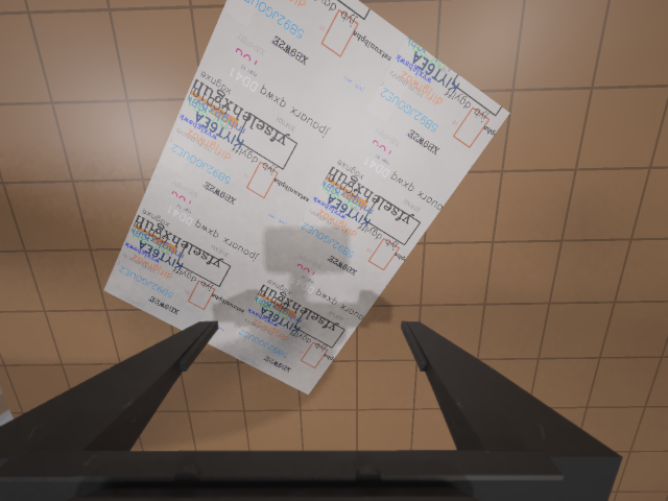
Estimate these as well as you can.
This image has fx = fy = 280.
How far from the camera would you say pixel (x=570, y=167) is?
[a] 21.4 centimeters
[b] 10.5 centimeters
a
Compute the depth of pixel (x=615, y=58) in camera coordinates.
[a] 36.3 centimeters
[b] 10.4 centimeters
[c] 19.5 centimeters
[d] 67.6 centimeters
c
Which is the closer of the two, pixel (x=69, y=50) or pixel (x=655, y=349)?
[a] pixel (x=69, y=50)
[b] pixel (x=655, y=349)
a
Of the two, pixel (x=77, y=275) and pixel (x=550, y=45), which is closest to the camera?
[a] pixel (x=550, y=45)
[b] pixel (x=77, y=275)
a
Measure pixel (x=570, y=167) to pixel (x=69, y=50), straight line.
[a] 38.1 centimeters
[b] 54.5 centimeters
a
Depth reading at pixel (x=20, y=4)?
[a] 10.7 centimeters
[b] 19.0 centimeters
b
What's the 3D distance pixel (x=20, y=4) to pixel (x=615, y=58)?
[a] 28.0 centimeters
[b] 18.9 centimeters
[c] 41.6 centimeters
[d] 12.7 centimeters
c
